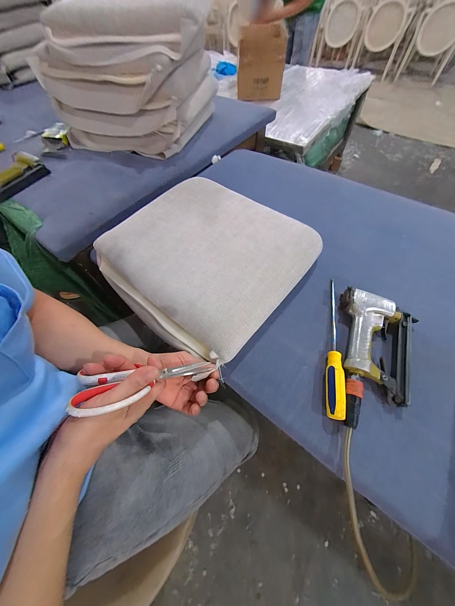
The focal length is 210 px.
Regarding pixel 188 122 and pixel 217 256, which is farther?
pixel 188 122

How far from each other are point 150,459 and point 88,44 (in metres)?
1.057

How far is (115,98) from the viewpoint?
0.657m

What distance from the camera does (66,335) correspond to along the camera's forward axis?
0.356 meters

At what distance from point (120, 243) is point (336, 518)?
1201 millimetres

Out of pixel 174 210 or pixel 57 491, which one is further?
pixel 174 210

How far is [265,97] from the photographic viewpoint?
54.64 inches

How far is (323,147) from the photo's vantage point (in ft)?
6.189

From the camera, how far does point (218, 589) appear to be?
2.415ft

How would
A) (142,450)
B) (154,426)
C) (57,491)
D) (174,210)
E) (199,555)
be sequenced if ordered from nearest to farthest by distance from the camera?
(57,491) → (142,450) → (154,426) → (174,210) → (199,555)

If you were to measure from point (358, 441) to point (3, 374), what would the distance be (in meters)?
0.478

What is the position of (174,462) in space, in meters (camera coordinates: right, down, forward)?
(-0.092, 0.276, 0.369)

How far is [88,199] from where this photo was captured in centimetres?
62.2

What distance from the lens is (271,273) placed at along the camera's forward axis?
436 mm

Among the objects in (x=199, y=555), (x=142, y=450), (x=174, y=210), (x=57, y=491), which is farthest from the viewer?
(x=199, y=555)

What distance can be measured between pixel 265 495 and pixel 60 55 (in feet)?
5.373

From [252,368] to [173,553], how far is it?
364mm

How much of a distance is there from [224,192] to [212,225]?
13.7 centimetres

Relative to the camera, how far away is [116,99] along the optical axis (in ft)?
2.162

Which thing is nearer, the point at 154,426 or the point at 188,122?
the point at 154,426

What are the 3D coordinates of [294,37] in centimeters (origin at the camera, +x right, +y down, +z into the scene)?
(52.9, -209.3, 167.1)

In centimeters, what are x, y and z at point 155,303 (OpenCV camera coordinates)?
(-15.6, 0.2, 45.7)

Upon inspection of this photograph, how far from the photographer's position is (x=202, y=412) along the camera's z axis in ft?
1.499
